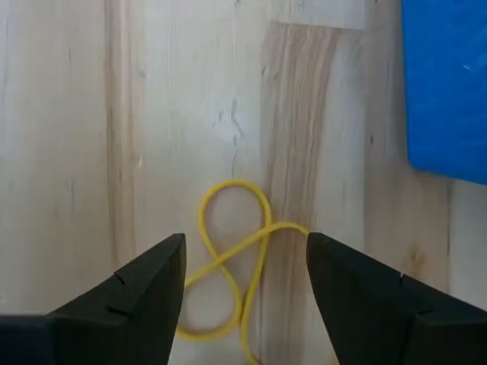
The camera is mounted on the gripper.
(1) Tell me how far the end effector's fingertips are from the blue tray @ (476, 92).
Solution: 3.2 in
